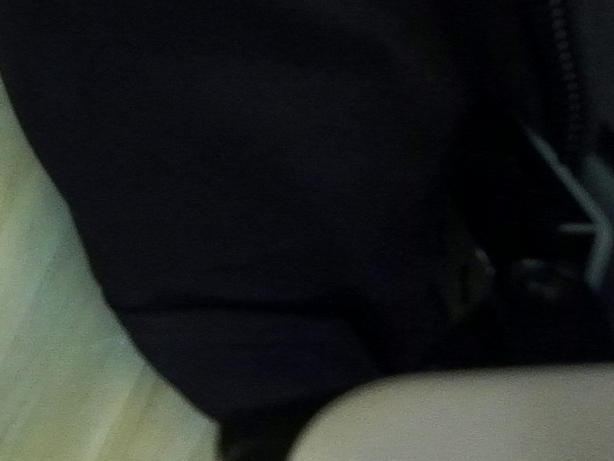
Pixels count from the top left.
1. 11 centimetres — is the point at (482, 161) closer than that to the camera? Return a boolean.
false
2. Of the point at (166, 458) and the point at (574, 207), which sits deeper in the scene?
the point at (166, 458)
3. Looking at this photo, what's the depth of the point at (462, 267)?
15.2 centimetres
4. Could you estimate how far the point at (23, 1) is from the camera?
17.0 centimetres
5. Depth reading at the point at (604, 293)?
14.6 centimetres
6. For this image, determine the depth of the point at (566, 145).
15.4 centimetres
